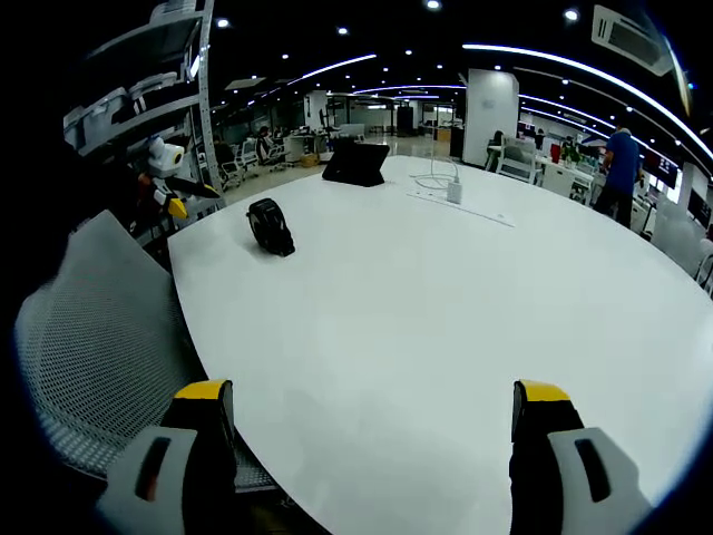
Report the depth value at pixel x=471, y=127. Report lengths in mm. 4256 millimetres.
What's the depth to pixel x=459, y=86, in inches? 167.9 inches.
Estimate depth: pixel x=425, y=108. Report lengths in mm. 5287 millimetres.
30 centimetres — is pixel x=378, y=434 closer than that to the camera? Yes.
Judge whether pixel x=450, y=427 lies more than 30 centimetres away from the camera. No.
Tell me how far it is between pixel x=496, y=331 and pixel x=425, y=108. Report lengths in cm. 705.6 centimetres.
